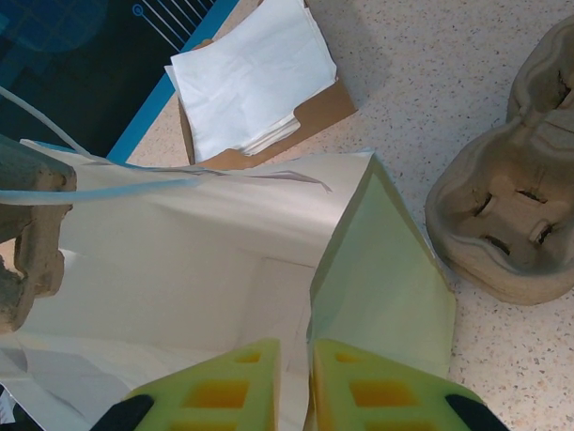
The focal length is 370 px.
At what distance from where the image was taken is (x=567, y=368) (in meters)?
0.27

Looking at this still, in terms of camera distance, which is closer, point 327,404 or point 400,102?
point 327,404

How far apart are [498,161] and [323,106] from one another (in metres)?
0.20

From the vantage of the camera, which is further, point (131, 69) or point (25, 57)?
point (131, 69)

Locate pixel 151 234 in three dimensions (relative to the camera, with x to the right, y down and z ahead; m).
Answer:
(-0.098, 0.014, 0.268)

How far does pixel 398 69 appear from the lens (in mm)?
433

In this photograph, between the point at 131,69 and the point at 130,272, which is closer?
the point at 130,272

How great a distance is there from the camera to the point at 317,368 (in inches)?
2.98

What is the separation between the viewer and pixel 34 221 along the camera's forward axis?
0.417ft

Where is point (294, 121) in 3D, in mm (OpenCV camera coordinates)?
(9, -109, 427)

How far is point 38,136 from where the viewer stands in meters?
0.59

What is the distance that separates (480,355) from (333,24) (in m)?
0.45

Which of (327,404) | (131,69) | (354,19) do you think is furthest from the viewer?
(131,69)

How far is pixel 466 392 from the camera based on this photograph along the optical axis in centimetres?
6.3

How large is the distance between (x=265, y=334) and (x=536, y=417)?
23.4 centimetres

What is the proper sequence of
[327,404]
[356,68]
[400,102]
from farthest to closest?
[356,68] → [400,102] → [327,404]

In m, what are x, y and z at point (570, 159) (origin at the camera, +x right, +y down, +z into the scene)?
(0.185, -0.037, 0.235)

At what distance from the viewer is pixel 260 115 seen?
1.470ft

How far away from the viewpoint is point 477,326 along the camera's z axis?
304mm

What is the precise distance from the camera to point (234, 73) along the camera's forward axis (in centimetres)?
50.0

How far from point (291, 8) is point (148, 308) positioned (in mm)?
415

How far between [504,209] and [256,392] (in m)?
0.27

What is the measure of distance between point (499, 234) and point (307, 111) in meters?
0.24
